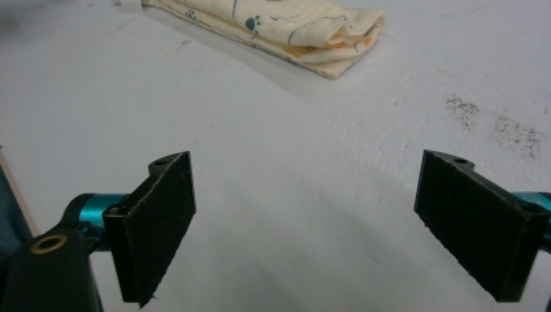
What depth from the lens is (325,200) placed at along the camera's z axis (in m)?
0.141

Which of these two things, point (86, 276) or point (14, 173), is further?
point (14, 173)

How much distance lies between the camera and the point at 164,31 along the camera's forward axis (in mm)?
273

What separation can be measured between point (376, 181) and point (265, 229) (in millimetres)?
61

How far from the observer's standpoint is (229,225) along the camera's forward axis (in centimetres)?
14.0

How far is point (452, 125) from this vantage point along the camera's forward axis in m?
0.157

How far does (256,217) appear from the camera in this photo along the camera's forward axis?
0.462ft

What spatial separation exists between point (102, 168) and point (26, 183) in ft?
0.167

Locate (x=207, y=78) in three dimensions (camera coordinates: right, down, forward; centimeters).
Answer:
(-5.2, -5.9, 21.7)

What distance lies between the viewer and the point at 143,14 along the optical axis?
0.305 metres

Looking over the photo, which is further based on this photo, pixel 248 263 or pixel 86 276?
pixel 248 263

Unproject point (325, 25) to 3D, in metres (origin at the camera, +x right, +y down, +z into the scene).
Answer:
(0.031, -0.081, 0.176)

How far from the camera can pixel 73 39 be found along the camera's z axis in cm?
29.4

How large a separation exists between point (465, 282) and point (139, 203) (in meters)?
0.123

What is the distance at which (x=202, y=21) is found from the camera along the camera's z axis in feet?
0.844

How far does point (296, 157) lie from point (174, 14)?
23.0 cm

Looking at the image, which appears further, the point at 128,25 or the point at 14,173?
the point at 128,25

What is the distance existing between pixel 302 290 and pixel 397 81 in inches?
5.62

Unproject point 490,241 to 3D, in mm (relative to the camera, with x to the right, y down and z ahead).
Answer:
(54, 21, 70)

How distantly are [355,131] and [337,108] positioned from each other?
22mm

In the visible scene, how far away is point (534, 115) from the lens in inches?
6.05

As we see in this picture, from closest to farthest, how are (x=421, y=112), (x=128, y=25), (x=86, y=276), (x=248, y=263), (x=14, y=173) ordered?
1. (x=86, y=276)
2. (x=248, y=263)
3. (x=421, y=112)
4. (x=14, y=173)
5. (x=128, y=25)

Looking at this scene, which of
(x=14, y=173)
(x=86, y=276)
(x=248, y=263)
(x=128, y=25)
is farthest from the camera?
(x=128, y=25)
